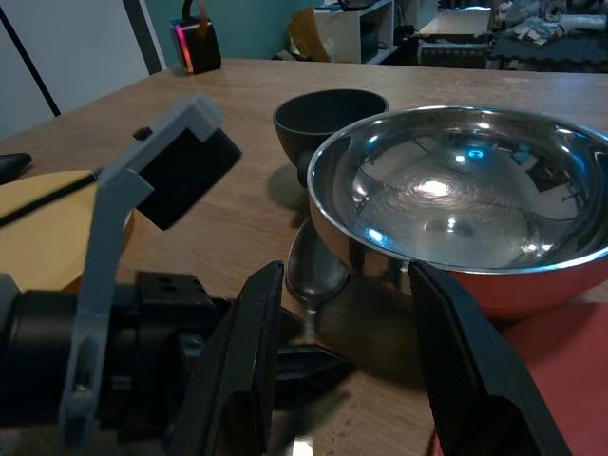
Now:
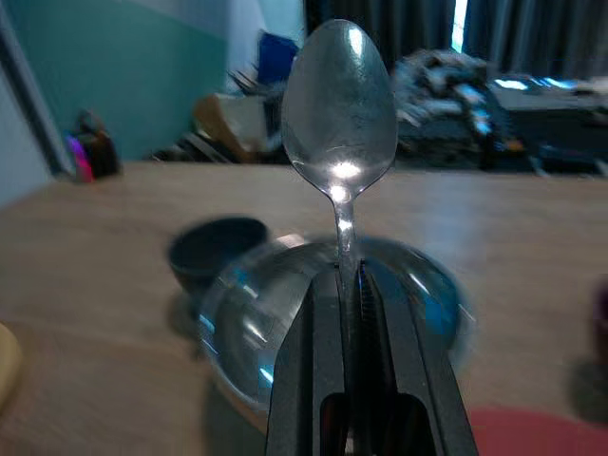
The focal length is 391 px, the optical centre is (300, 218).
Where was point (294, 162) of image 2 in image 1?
moved
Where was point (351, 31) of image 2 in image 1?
out of view
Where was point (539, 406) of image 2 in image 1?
out of view
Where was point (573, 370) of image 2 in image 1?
out of view
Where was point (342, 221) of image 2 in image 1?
moved
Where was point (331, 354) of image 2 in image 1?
on the gripper
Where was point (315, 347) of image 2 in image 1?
on the gripper
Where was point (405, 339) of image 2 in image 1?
on the gripper
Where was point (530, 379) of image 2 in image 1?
out of view
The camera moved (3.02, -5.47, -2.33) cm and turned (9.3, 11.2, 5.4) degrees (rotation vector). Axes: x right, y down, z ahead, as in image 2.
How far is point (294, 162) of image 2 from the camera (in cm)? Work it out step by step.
Same point in image 1: it moved, so can't triangulate
Depth by eye ≈ 14.0 cm
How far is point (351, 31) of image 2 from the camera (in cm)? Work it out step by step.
Same point in image 1: out of view, so can't triangulate
Depth by eye ≈ 13.4 cm
